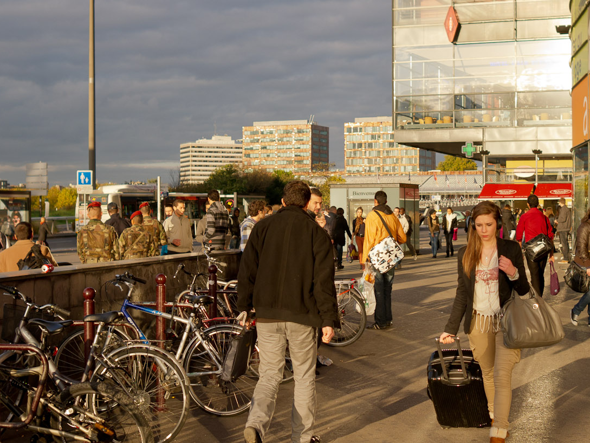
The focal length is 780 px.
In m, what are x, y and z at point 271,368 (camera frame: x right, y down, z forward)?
(-0.14, 0.93, 4.95)

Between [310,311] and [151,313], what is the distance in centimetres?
173

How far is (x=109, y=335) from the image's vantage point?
17.8ft

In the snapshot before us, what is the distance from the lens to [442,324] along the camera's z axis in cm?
1050

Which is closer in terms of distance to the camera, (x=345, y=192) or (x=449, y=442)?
(x=449, y=442)

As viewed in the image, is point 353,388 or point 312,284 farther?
point 353,388

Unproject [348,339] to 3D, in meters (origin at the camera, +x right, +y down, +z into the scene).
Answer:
(0.61, 1.35, 8.93)

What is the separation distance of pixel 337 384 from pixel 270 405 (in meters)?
2.24

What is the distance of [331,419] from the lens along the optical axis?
5795 millimetres

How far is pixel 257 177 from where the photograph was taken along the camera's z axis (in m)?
79.2

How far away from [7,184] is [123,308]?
250ft

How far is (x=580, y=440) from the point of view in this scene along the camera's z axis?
16.6 ft

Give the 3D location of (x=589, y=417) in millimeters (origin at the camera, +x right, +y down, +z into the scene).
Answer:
(2190, 1461, 5611)

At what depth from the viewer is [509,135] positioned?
3856 centimetres

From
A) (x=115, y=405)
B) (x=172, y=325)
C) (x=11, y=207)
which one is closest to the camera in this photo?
(x=115, y=405)

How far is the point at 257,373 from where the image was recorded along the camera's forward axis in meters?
6.40

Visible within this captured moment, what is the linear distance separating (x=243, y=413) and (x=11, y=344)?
2152mm

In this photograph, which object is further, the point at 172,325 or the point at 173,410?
the point at 172,325

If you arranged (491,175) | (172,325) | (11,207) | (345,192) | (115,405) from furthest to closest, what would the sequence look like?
(491,175) > (345,192) > (11,207) > (172,325) > (115,405)

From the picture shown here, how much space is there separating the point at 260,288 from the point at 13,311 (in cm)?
167

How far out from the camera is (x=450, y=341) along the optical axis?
502 centimetres

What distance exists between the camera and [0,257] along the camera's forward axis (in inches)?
305

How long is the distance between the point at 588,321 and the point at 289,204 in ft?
21.9
